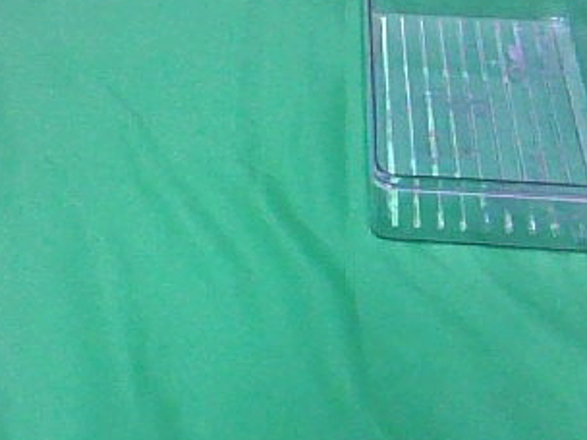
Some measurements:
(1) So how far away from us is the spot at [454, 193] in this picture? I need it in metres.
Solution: The spot at [454, 193] sits about 0.439 metres away.
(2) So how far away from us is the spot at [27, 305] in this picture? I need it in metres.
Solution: The spot at [27, 305] sits about 0.424 metres away.
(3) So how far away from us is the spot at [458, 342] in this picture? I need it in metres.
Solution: The spot at [458, 342] sits about 0.429 metres away.
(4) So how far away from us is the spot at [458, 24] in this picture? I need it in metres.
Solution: The spot at [458, 24] sits about 0.572 metres away.
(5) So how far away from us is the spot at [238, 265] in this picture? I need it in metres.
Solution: The spot at [238, 265] sits about 0.447 metres away.
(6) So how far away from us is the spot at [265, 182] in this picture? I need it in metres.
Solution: The spot at [265, 182] sits about 0.482 metres away.
